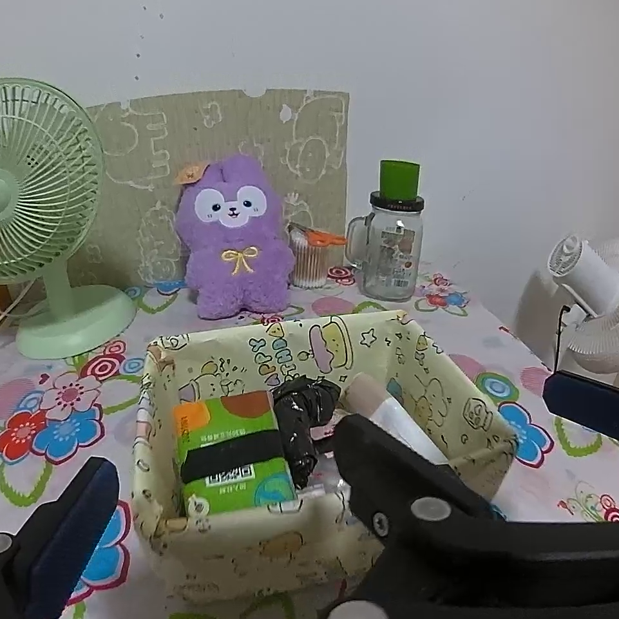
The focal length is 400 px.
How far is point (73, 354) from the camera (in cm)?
43.7
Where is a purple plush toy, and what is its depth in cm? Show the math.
Pixel: (228, 214)
Opposite edges: (187, 246), (281, 228)
Apparent span = sqrt((281 - 187)^2 + (246 - 228)^2) = 96 px
True span: about 12.1 cm
Depth = focal length * true span / apparent span = 400 * 12.1 / 96 = 50.4 cm
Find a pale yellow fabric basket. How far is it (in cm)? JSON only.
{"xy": [289, 545], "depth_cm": 16.3}
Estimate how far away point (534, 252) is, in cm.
69.3
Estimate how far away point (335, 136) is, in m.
0.528
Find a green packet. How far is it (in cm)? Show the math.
Pixel: (232, 464)
Opposite edges: (177, 462), (281, 444)
Apparent span = sqrt((281 - 177)^2 + (462 - 444)^2) = 106 px
True span: about 5.3 cm
Depth = focal length * true span / apparent span = 400 * 5.3 / 106 = 20.0 cm
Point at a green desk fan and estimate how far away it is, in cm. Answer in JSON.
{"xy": [6, 168], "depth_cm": 27.3}
